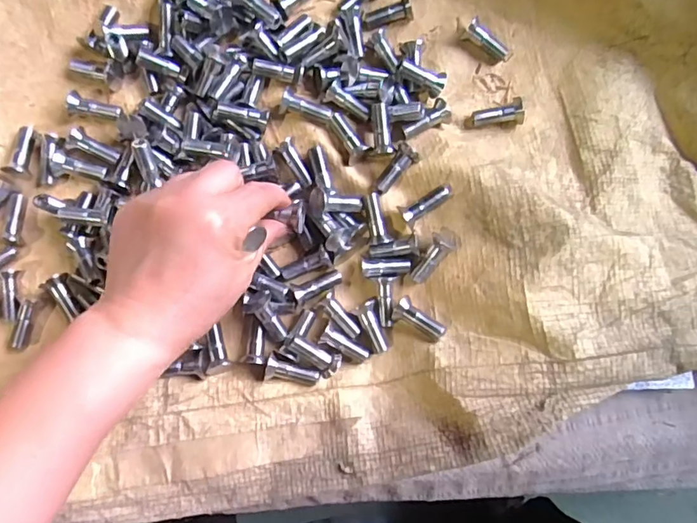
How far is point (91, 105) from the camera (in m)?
0.360
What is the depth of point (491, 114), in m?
0.364
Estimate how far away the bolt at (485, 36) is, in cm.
37.3
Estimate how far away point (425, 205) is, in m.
0.338
